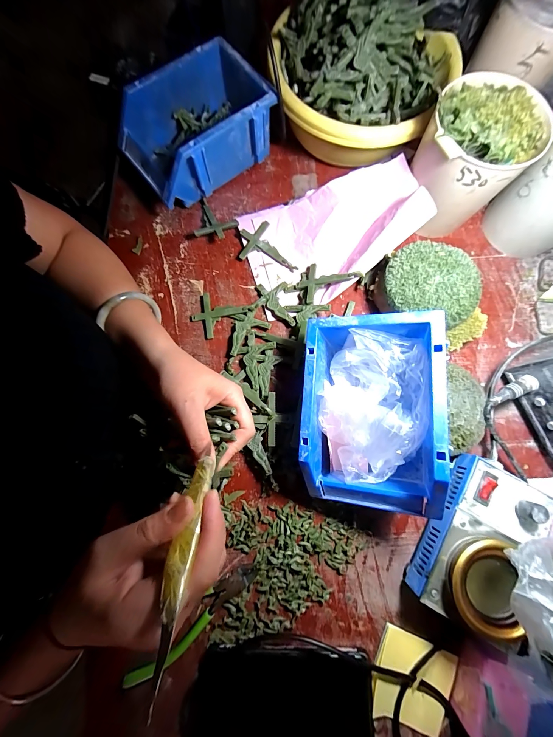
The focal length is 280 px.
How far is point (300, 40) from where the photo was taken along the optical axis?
319 millimetres

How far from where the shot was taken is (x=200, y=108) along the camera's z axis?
1.275 ft

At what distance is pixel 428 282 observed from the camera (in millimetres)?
309

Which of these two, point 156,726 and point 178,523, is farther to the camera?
point 156,726

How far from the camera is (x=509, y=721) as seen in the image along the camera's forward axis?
249 mm

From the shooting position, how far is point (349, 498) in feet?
0.928

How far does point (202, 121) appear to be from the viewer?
1.256 ft

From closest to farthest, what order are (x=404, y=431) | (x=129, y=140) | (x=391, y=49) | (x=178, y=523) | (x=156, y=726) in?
(x=178, y=523)
(x=404, y=431)
(x=156, y=726)
(x=391, y=49)
(x=129, y=140)

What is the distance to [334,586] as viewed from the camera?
0.304 meters

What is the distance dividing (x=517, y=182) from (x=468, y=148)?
0.103 meters

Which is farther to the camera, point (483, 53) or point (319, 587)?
point (483, 53)

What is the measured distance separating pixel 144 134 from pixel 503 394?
53.3 centimetres

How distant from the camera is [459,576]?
10.07 inches

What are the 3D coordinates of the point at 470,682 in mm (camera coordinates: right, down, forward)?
(184, 297, 267)

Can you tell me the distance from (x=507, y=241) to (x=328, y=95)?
282mm

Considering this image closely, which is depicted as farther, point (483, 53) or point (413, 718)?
point (483, 53)

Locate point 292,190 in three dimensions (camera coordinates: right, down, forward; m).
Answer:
(0.023, -0.250, 0.397)

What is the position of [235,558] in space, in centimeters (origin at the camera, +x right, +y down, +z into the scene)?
(-4.4, 20.7, 30.9)

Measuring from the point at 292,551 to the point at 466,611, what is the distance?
161mm

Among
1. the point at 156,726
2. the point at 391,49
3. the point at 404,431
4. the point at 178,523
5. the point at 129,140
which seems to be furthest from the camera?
the point at 129,140

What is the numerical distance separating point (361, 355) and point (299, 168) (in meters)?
0.301

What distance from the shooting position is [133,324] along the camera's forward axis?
11.08 inches

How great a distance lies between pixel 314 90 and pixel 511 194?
0.853 feet
